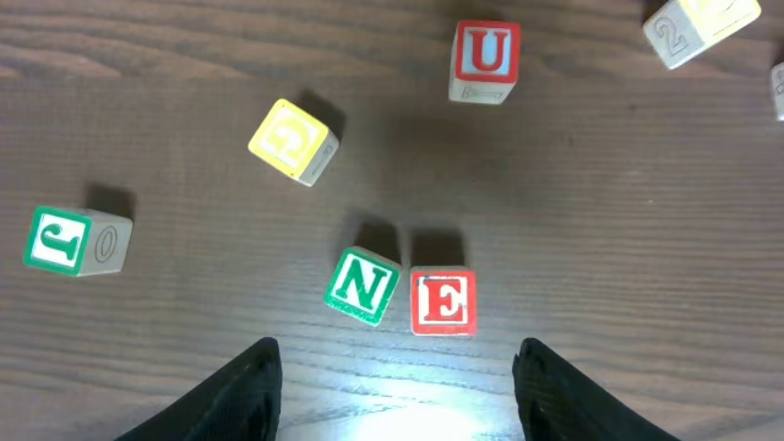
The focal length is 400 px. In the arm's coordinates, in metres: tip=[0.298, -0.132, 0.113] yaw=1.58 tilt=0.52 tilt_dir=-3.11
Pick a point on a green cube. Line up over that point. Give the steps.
Green cube: pixel (365, 277)
Going straight down, the gripper lands at: (396, 296)
Gap right in the image ~ -0.014 m
Gap up in the image ~ 0.012 m
Image right, in the arm's axes = (cos(yaw), sin(yaw)) = (cos(1.58), sin(1.58)) = (-0.009, 1.000)
Image up, in the arm's axes = (-sin(yaw), cos(yaw)) = (-1.000, -0.009)
Move = gap right * image right + gap up * image up = -0.014 * (-0.009, 1.000) + 0.012 * (-1.000, -0.009) = (-0.012, -0.014) m
New position = tip + move = (0.298, -0.132) + (-0.012, -0.014) = (0.286, -0.146) m
Length of the move = sqrt((-0.012)**2 + (-0.014)**2) = 0.018 m
Lined up before the move (within 0.02 m)? 0.018 < 0.02, so yes
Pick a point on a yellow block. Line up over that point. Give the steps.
Yellow block: pixel (719, 22)
Going straight down, the gripper lands at: (396, 296)
Gap right in the image ~ 0.151 m
Gap up in the image ~ 0.133 m
Image right, in the arm's axes = (cos(yaw), sin(yaw)) = (cos(1.58), sin(1.58)) = (-0.009, 1.000)
Image up, in the arm's axes = (-sin(yaw), cos(yaw)) = (-1.000, -0.009)
Move = gap right * image right + gap up * image up = 0.151 * (-0.009, 1.000) + 0.133 * (-1.000, -0.009) = (-0.134, 0.150) m
New position = tip + move = (0.298, -0.132) + (-0.134, 0.150) = (0.164, 0.018) m
Length of the move = sqrt((-0.134)**2 + 0.150**2) = 0.201 m
Lined up before the move (within 0.02 m)? 0.201 >= 0.02, so no
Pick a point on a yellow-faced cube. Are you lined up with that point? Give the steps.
Yellow-faced cube: pixel (295, 142)
Going straight down, the gripper lands at: (396, 296)
Gap right in the image ~ -0.048 m
Gap up in the image ~ 0.076 m
Image right, in the arm's axes = (cos(yaw), sin(yaw)) = (cos(1.58), sin(1.58)) = (-0.009, 1.000)
Image up, in the arm's axes = (-sin(yaw), cos(yaw)) = (-1.000, -0.009)
Move = gap right * image right + gap up * image up = -0.048 * (-0.009, 1.000) + 0.076 * (-1.000, -0.009) = (-0.076, -0.049) m
New position = tip + move = (0.298, -0.132) + (-0.076, -0.049) = (0.222, -0.181) m
Length of the move = sqrt((-0.076)**2 + (-0.049)**2) = 0.090 m
Lined up (within 0.02 m)? 0.090 >= 0.02, so no
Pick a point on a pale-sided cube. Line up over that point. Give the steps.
Pale-sided cube: pixel (485, 44)
Going straight down, the gripper lands at: (396, 296)
Gap right in the image ~ 0.042 m
Gap up in the image ~ 0.124 m
Image right, in the arm's axes = (cos(yaw), sin(yaw)) = (cos(1.58), sin(1.58)) = (-0.009, 1.000)
Image up, in the arm's axes = (-sin(yaw), cos(yaw)) = (-1.000, -0.009)
Move = gap right * image right + gap up * image up = 0.042 * (-0.009, 1.000) + 0.124 * (-1.000, -0.009) = (-0.124, 0.041) m
New position = tip + move = (0.298, -0.132) + (-0.124, 0.041) = (0.174, -0.091) m
Length of the move = sqrt((-0.124)**2 + 0.041**2) = 0.131 m
Lined up before the move (within 0.02 m)? 0.131 >= 0.02, so no
